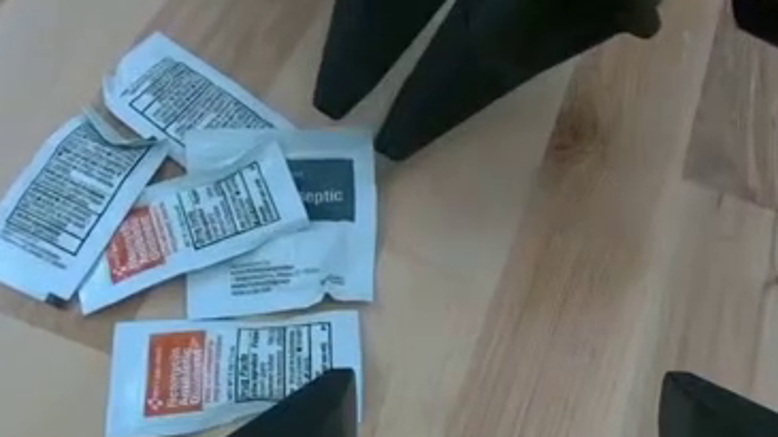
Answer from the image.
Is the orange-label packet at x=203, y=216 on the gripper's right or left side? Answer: left
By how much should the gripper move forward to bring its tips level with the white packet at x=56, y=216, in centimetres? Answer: 8.3
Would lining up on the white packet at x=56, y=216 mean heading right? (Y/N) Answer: N
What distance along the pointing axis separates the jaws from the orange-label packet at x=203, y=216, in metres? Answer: 0.087
